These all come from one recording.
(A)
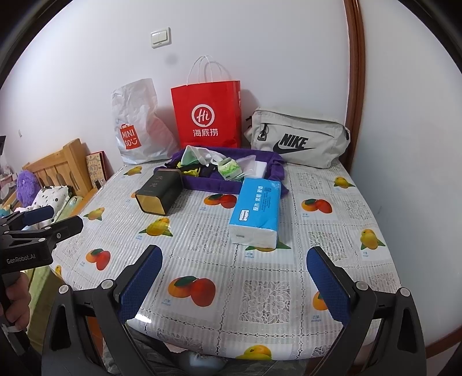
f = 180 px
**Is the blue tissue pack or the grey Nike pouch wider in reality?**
the grey Nike pouch

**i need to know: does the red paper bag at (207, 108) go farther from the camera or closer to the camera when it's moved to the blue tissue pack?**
closer

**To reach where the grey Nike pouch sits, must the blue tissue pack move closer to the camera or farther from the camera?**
farther

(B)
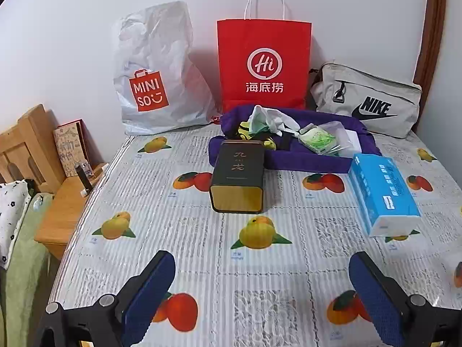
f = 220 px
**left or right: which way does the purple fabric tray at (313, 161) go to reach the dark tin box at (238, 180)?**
left

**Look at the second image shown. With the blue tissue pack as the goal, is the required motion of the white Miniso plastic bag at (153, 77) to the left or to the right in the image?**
right

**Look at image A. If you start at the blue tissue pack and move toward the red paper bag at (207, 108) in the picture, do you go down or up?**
up

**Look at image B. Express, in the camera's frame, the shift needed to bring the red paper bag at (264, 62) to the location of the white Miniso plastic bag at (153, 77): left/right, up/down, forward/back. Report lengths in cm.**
24.1cm to the left, 6.8cm down, 8.6cm back

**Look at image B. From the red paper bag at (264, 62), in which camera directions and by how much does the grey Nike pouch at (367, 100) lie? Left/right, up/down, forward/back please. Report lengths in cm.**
28.5cm to the right, 6.7cm down, 4.5cm forward

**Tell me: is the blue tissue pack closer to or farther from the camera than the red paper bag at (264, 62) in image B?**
closer

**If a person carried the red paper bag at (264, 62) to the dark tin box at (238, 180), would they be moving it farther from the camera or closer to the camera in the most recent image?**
closer

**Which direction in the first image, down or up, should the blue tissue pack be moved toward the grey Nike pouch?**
up

